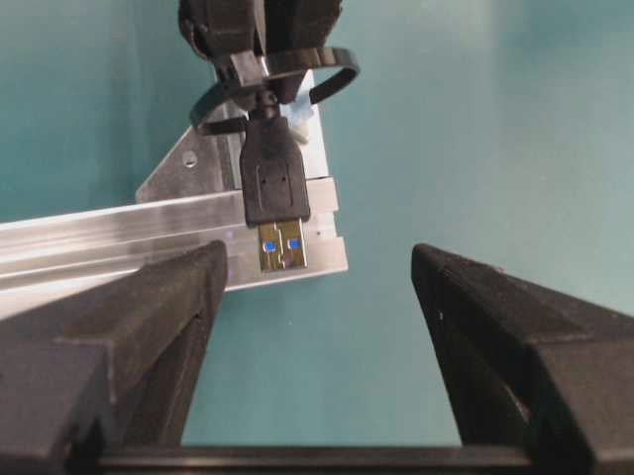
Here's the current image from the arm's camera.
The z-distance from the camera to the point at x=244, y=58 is 12.2 centimetres.
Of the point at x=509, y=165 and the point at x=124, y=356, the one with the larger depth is the point at x=509, y=165.
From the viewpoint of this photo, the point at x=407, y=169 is 23.5 centimetres away.
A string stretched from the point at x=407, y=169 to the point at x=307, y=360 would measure 7.9 centimetres.
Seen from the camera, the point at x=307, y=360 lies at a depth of 22.5 centimetres.
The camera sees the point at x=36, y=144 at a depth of 21.4 centimetres.
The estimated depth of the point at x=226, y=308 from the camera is 22.1 centimetres.
